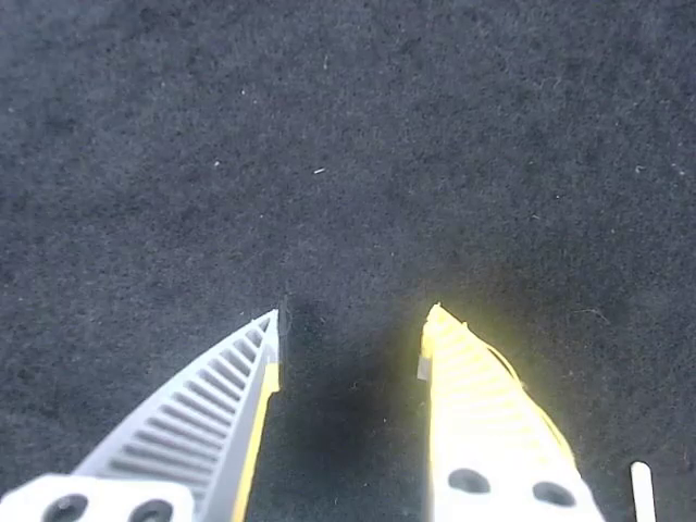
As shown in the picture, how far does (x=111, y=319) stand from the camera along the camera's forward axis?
133 millimetres

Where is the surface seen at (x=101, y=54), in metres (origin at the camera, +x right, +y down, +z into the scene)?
(-0.057, -0.048, 0.121)

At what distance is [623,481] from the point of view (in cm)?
16.5

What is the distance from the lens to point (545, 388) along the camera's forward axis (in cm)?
15.3

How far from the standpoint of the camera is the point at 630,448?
162 mm

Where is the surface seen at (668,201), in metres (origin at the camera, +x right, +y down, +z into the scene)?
(0.098, -0.016, 0.147)

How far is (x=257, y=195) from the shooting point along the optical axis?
13.1 cm

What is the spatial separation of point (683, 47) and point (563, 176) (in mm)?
50

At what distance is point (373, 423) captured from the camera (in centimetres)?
14.8

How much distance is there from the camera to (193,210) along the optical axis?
130 millimetres

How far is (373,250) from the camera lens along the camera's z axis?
138 mm

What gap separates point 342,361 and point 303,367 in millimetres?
11

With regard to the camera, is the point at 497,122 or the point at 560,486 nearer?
the point at 560,486

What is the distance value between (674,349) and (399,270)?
0.310ft

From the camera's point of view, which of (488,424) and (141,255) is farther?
(141,255)

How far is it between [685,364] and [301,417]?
124mm

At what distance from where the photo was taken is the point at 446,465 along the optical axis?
7.6 cm

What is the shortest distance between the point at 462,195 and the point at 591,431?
0.089m

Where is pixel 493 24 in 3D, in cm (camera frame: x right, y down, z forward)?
(4.1, -6.1, 13.1)

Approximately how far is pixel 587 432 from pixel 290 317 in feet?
0.337

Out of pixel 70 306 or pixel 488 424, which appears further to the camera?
pixel 70 306
